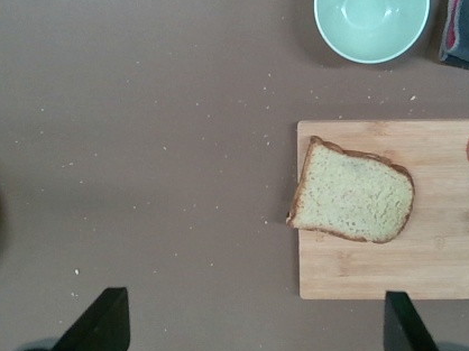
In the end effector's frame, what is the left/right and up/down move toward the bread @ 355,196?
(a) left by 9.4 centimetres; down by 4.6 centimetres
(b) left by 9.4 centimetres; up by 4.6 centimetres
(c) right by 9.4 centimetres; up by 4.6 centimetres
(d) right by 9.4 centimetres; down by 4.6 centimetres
(d)
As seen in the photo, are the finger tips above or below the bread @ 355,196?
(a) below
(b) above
(a)
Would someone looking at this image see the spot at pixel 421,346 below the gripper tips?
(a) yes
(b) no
(a)
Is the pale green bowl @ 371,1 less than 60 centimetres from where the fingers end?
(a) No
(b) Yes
(b)
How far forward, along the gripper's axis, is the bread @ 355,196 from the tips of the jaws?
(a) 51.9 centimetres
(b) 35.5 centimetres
(b)
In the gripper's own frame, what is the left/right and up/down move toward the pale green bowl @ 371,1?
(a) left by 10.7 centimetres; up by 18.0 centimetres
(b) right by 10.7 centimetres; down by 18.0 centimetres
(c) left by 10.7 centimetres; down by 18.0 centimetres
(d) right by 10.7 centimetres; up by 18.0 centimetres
(d)
